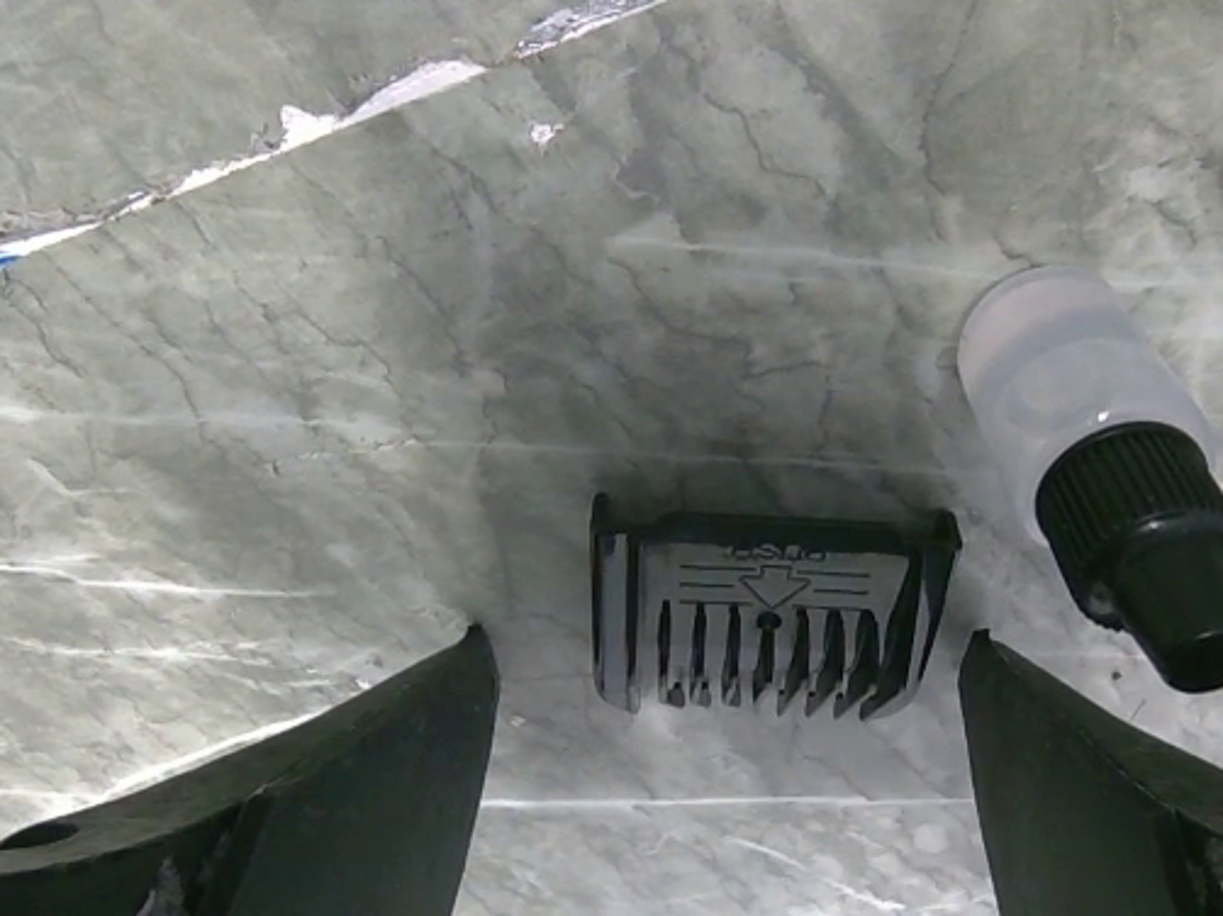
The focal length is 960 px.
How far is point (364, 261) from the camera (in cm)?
10.8
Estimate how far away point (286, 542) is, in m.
0.13
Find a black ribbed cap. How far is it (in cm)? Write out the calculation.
Pixel: (1141, 527)
Opposite edges: (1094, 435), (1219, 685)
Size in pixels = sqrt((1219 - 1094)^2 + (685 - 435)^2) = 280 px
True size ≈ 2.5 cm
Depth = focal length * true size / size in pixels = 960 * 2.5 / 280 = 8.6 cm
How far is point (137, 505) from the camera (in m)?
0.13
